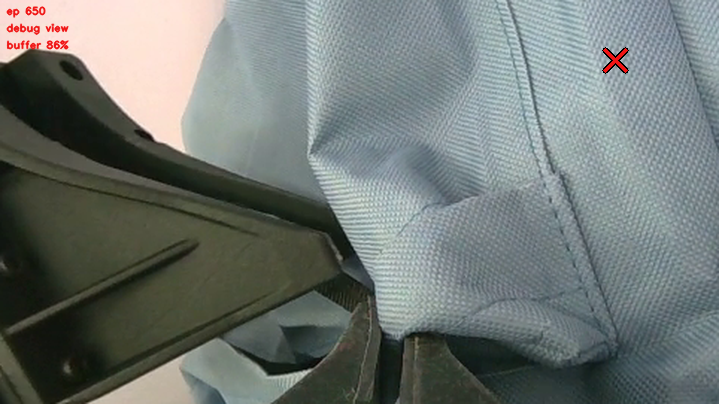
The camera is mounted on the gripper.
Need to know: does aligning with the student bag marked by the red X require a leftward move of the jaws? nope
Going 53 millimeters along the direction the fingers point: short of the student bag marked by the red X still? nope
